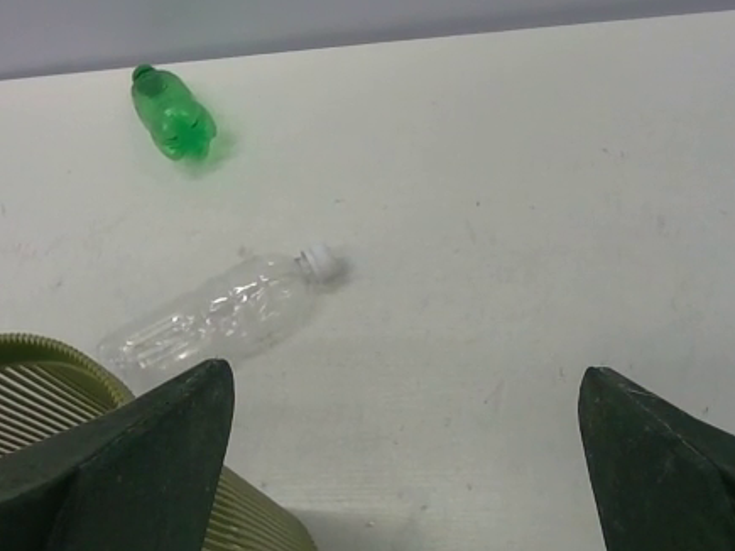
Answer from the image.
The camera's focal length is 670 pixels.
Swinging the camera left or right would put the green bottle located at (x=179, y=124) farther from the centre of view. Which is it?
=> right
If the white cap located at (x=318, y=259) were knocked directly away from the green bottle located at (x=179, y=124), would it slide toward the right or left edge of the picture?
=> right
